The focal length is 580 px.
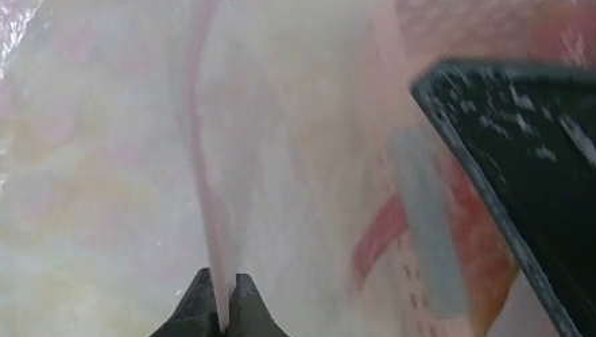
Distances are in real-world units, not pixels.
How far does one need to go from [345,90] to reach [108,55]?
0.436 ft

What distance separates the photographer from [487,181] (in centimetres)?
14.1

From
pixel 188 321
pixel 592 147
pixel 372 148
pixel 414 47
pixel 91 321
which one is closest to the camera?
pixel 188 321

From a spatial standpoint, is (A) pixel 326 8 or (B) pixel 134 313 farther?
(A) pixel 326 8

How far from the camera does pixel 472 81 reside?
0.144 meters

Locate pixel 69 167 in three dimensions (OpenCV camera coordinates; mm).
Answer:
(-121, -1, 295)

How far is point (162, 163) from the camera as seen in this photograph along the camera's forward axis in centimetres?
30.7

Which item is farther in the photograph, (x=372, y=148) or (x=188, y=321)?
(x=372, y=148)

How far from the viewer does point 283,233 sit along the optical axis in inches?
12.35

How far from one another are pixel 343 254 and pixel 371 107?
0.085m

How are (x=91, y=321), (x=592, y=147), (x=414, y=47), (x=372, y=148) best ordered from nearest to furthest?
(x=592, y=147), (x=414, y=47), (x=91, y=321), (x=372, y=148)

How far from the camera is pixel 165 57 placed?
31.9 cm

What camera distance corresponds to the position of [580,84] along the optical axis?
13.1cm

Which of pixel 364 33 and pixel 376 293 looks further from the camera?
pixel 364 33

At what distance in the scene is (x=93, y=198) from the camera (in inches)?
11.61

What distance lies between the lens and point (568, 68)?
133mm

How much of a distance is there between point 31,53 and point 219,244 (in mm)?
144

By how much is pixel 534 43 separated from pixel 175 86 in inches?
6.93

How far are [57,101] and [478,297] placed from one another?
227 millimetres

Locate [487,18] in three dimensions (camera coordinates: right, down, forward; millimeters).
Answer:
(81, -65, 273)

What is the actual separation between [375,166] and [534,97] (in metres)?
0.198

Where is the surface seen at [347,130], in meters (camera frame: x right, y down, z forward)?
(0.026, -0.021, 0.333)

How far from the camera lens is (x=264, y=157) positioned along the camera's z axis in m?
0.320
